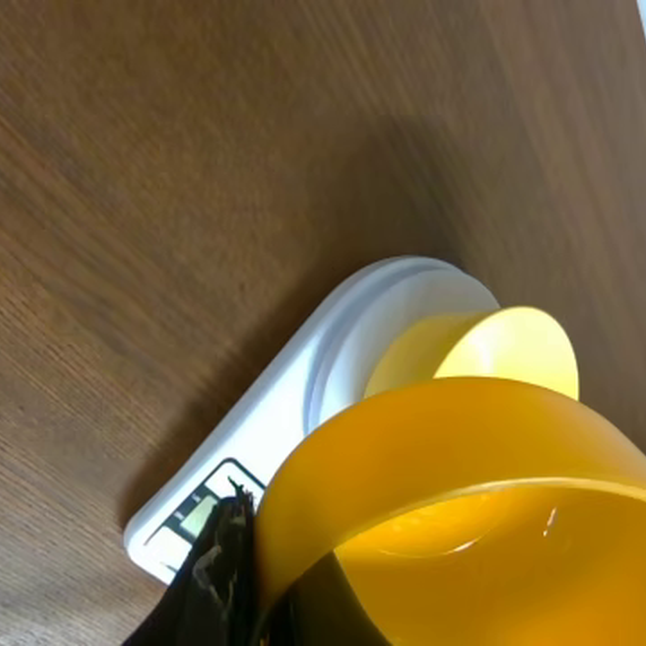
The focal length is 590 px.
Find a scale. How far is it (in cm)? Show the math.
Position in the image: (404, 289)
Edges: (124, 542), (453, 267)
Span in the image = sqrt((453 - 124)^2 + (542 - 267)^2) = 429 px
Real span: about 20.6 cm
Depth = focal length * real span / span in the image = 590 * 20.6 / 429 = 28.3 cm
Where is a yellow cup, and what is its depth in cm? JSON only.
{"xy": [558, 549], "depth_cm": 10.5}
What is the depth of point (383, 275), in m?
0.291
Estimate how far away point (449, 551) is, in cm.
11.3
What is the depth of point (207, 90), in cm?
24.9
